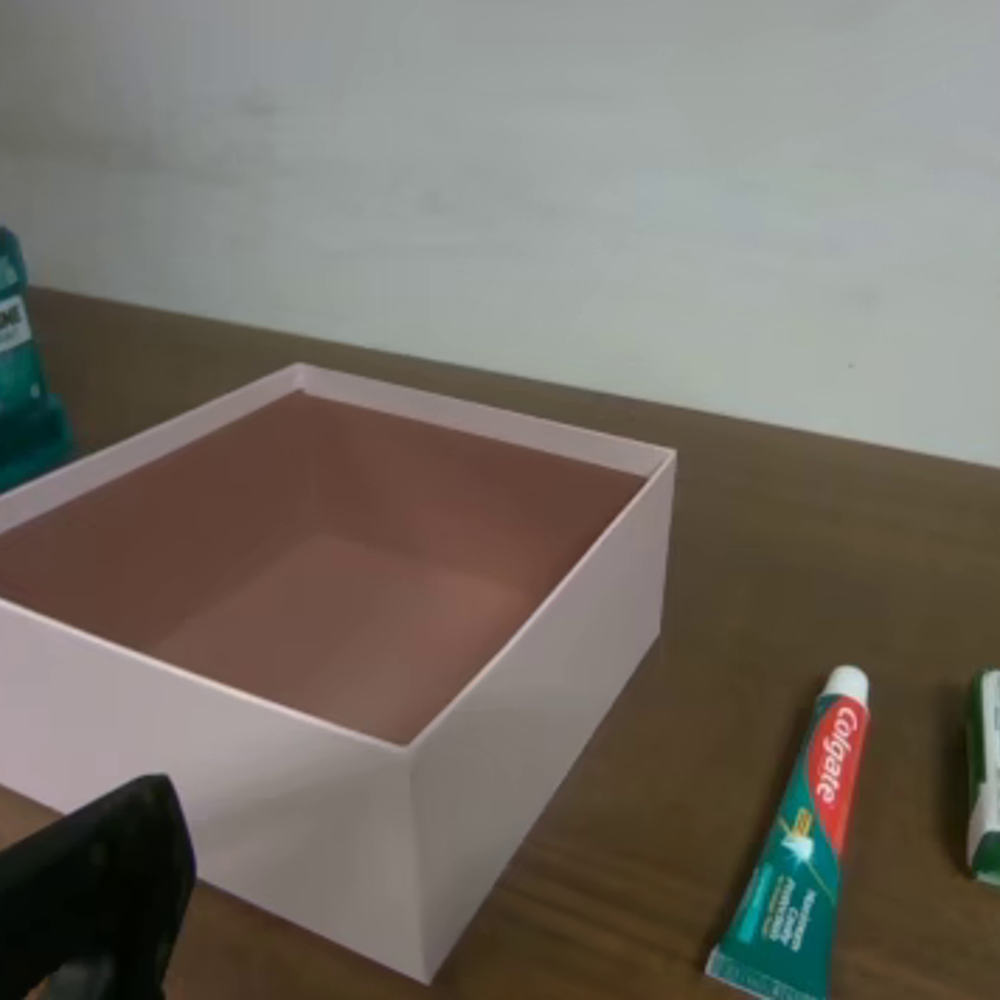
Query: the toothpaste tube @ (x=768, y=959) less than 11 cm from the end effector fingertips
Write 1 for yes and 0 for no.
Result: 0
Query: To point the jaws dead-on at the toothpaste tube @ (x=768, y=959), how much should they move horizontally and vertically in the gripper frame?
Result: 4.0 cm right / 16.1 cm down
